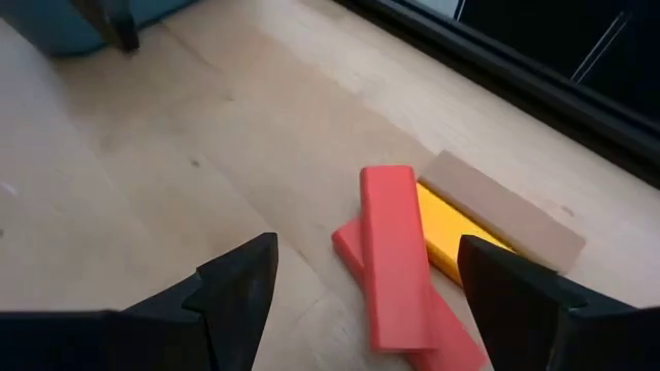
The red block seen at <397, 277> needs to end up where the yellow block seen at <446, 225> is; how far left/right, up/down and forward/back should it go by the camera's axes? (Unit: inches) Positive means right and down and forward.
[+1.1, -0.7, +1.0]

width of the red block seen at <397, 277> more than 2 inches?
No.

